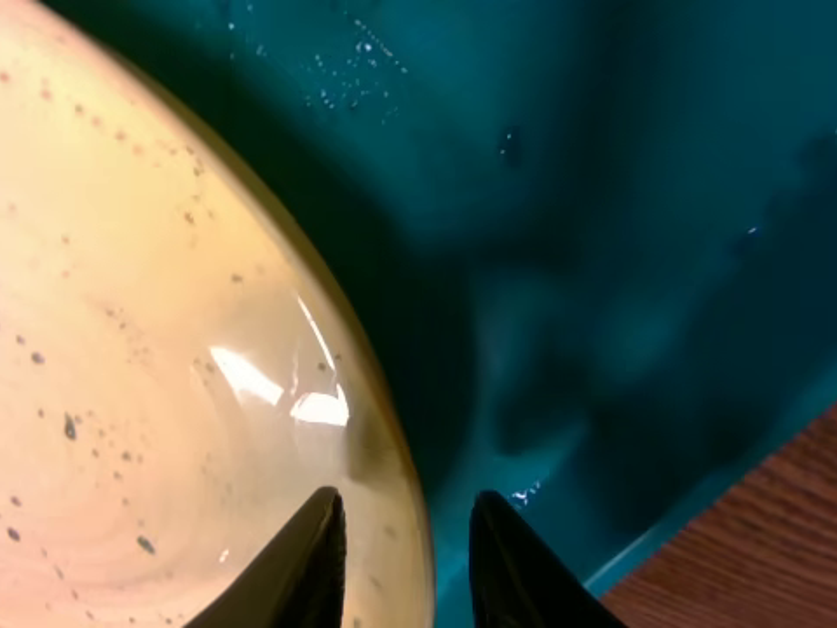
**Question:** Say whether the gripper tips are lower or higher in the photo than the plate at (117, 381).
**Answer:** lower

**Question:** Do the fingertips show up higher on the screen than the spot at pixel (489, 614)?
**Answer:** yes

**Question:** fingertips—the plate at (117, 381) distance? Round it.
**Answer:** 6 centimetres

